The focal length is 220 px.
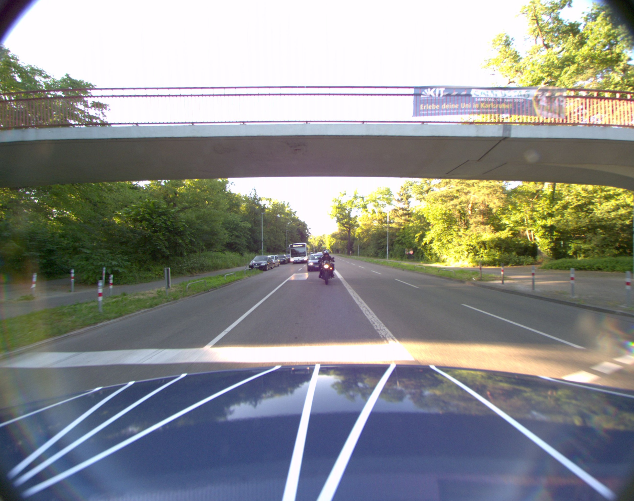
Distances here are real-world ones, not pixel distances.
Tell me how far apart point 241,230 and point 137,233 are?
19156 mm

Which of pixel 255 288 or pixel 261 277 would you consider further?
pixel 261 277

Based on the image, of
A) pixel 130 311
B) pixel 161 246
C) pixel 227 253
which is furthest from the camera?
pixel 227 253

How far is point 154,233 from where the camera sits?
1397 cm

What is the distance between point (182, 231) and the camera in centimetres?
1487

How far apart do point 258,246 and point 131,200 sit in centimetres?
2171

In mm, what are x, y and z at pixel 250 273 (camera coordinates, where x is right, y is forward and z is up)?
(-5468, 17868, -1615)

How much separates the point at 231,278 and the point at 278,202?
129 ft

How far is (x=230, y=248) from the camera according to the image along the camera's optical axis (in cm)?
3184

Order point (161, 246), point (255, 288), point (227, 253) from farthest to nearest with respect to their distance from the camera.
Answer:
point (227, 253) > point (161, 246) > point (255, 288)

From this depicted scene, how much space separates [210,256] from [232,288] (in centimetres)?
1473

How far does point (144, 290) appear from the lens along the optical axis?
415 inches

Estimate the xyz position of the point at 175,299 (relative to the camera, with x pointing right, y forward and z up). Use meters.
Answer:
(-5.29, 8.27, -1.71)

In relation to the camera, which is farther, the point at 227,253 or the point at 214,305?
the point at 227,253

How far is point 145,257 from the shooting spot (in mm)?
12911

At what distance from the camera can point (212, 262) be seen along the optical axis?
2111 centimetres

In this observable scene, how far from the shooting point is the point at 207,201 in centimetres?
1752

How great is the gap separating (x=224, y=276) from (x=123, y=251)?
5.53 meters

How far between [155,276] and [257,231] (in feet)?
87.6

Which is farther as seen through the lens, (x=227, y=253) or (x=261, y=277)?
(x=227, y=253)

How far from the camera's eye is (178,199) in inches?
684

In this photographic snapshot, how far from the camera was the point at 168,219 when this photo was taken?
1478 centimetres

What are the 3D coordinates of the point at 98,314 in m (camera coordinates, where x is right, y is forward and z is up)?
(-6.01, 6.11, -1.68)
